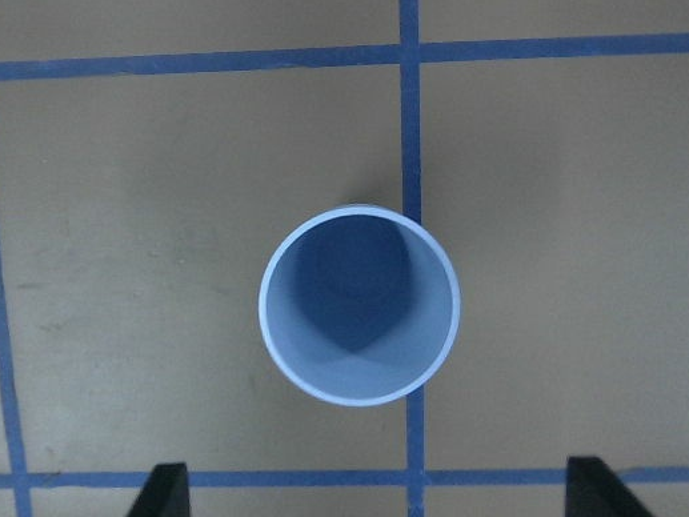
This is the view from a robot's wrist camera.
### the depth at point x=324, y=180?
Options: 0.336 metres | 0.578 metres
0.336 metres

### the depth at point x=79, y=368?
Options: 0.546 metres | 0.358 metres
0.358 metres

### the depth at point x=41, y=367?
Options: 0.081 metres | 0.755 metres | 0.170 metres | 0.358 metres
0.358 metres

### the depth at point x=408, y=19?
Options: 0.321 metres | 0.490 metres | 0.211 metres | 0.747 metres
0.321 metres

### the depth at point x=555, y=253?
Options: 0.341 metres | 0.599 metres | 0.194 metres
0.341 metres

